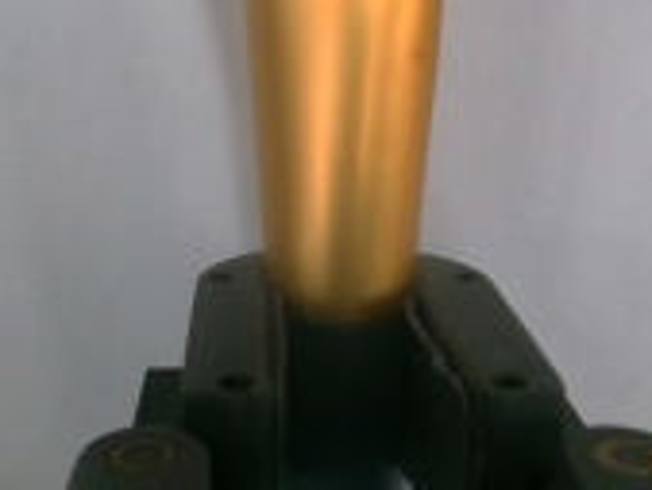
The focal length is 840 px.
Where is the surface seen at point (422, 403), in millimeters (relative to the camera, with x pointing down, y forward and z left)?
(16, 86, -10)

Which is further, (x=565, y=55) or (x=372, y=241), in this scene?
(x=565, y=55)

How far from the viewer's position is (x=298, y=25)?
0.08 metres

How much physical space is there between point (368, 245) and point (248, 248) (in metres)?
0.04

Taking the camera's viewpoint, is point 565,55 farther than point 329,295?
Yes

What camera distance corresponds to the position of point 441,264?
10.8 centimetres

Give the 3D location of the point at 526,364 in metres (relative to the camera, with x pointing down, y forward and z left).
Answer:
(0.011, 0.078, -0.018)

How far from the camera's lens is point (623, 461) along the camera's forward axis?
71mm

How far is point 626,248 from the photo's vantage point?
126 mm

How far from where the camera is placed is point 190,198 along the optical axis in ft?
0.41

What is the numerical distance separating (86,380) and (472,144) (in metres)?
0.07

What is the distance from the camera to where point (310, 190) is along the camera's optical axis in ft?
0.28

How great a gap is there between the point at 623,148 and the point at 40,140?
0.282 ft

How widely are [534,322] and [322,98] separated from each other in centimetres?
6.0

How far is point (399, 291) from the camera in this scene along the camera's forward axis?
0.298 ft

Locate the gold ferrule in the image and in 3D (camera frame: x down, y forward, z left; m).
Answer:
[345,82], at (-0.016, 0.082, -0.002)

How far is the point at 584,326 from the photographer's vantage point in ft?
0.42
